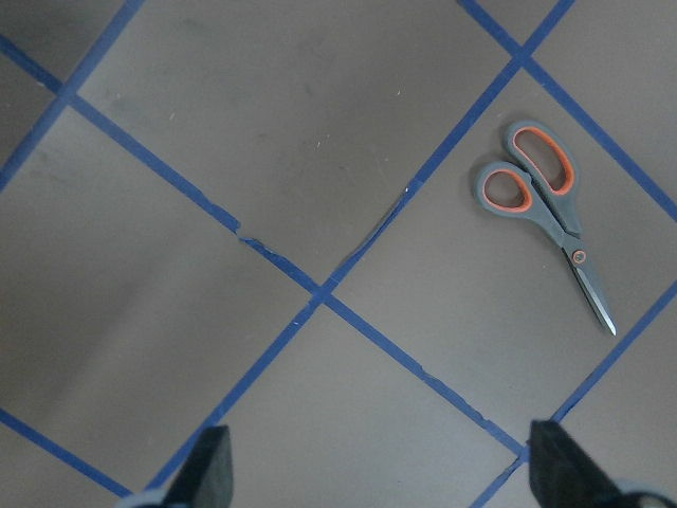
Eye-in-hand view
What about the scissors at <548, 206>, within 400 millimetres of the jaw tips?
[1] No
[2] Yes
2
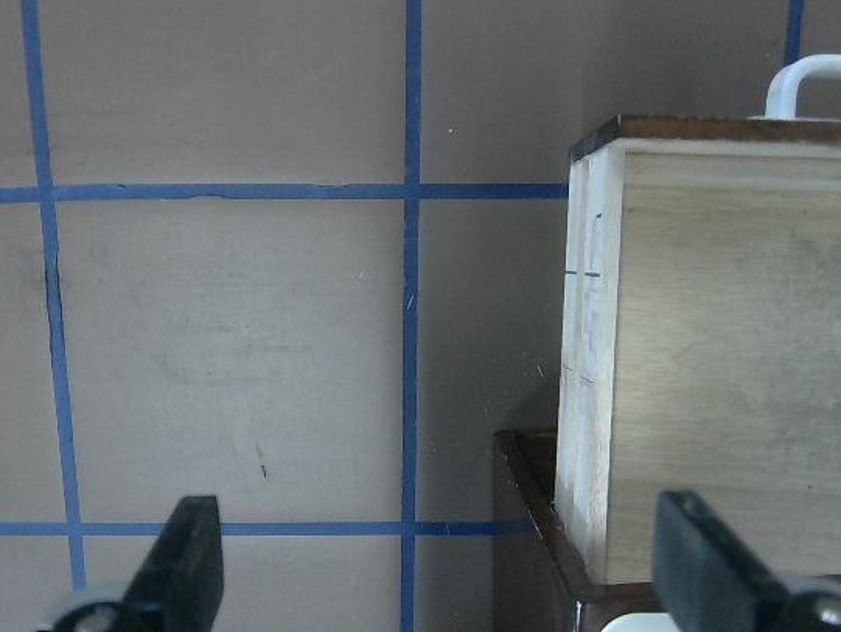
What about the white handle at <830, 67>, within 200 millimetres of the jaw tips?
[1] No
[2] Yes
1
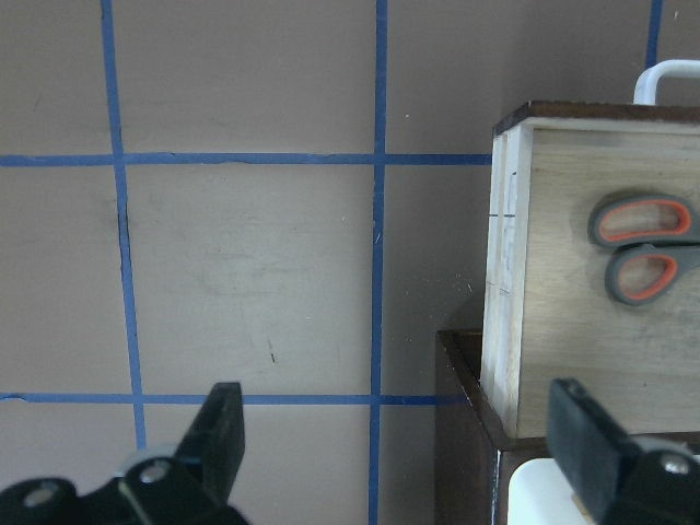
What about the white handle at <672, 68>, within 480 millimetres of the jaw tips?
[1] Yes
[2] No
1
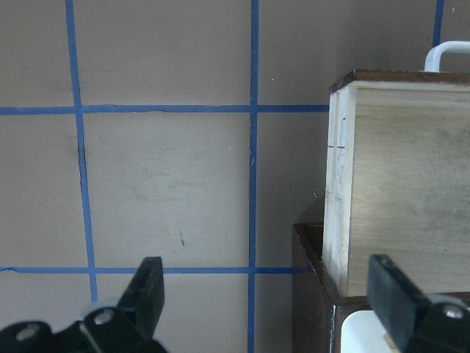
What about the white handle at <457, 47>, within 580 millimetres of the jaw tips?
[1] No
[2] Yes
2
